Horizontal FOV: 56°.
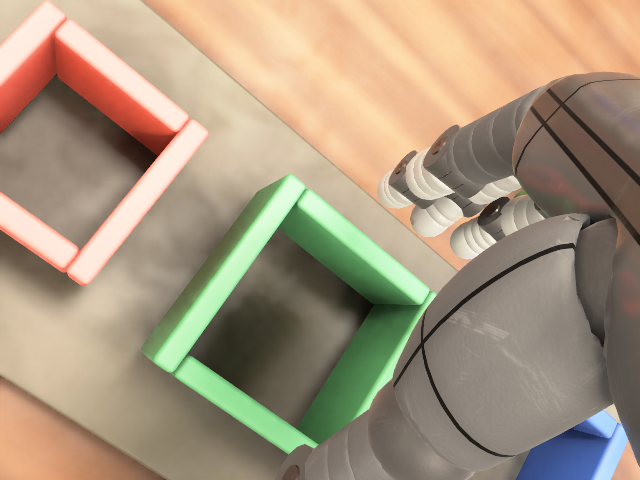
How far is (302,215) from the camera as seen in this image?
0.239 metres

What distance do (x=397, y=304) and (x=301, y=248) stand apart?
0.052m

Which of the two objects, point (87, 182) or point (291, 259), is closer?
point (87, 182)

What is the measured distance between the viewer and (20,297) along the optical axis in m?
0.240

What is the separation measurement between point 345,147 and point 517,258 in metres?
0.245

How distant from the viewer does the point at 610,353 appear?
0.221ft

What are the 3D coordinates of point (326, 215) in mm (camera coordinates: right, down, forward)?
(3, -10, 237)

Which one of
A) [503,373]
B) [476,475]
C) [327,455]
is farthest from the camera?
[476,475]

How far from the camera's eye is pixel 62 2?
25.5 cm

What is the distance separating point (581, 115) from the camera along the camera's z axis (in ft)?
0.302

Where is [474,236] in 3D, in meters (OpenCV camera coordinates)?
(0.046, -0.001, 0.181)

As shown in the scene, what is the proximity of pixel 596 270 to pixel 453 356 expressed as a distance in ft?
0.069

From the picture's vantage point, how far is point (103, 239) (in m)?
0.205

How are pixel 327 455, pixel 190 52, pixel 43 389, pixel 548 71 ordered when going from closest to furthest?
pixel 327 455 → pixel 43 389 → pixel 190 52 → pixel 548 71

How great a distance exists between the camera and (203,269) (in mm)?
249

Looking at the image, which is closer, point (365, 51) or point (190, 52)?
point (190, 52)

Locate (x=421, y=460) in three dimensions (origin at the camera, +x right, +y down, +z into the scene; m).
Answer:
(0.015, 0.032, 0.089)

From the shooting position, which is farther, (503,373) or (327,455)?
(327,455)

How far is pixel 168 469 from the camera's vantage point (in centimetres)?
25.6

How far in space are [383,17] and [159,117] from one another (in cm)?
16.7

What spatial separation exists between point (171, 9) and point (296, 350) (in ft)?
0.562

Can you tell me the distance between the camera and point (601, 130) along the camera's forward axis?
8.6cm

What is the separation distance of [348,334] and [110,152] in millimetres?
136
